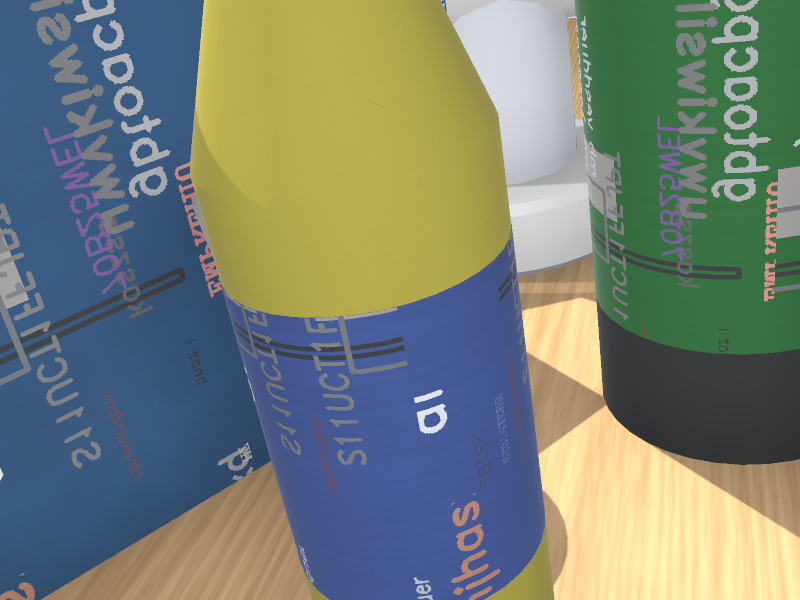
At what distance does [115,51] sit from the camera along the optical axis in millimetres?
248

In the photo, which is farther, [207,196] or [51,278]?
[51,278]

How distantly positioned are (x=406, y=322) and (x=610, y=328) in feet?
0.480

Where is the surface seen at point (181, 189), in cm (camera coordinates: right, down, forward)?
(-6.4, -3.3, 27.1)

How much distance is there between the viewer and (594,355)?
0.347 meters

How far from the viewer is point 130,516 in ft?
0.953

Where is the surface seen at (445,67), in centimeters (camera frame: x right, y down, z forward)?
(0.8, -4.0, 15.8)

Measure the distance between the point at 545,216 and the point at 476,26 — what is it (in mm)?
85

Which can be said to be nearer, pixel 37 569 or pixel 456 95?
pixel 456 95

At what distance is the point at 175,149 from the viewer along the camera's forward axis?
266 mm

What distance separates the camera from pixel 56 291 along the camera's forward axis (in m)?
0.255

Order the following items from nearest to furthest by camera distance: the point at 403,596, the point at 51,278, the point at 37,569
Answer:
the point at 403,596
the point at 51,278
the point at 37,569

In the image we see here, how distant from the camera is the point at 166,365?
0.284 metres

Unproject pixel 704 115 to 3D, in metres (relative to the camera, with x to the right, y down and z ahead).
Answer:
(0.077, -0.047, 0.233)

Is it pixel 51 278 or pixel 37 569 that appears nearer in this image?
pixel 51 278

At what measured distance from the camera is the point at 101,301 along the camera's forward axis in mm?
265

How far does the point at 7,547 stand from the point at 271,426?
0.127 m

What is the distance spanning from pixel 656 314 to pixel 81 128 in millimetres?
170

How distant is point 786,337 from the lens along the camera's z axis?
0.258m

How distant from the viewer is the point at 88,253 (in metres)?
0.258

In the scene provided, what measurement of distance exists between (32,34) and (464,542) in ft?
0.539

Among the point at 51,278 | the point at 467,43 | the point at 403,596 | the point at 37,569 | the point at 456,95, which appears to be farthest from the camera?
the point at 467,43

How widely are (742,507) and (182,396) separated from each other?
0.564 feet
